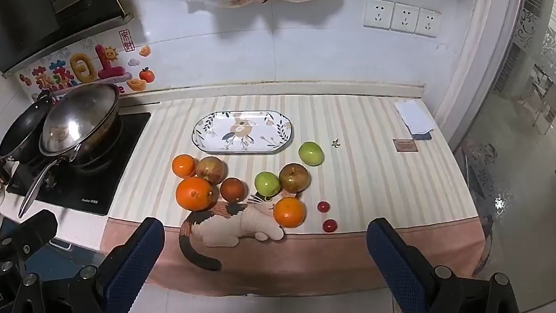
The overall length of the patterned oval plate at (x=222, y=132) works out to 281 millimetres.
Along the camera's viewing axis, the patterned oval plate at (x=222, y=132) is 697 millimetres out.
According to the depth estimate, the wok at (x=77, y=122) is 526 millimetres from the camera.
